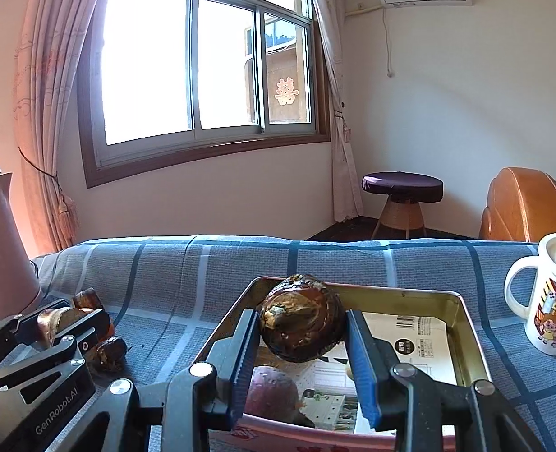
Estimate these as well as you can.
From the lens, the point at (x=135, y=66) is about 1.057 m away.
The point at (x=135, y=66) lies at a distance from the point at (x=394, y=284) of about 1.417 m.
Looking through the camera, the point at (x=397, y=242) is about 0.298 m away.
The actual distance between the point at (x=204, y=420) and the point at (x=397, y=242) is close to 0.289 m.
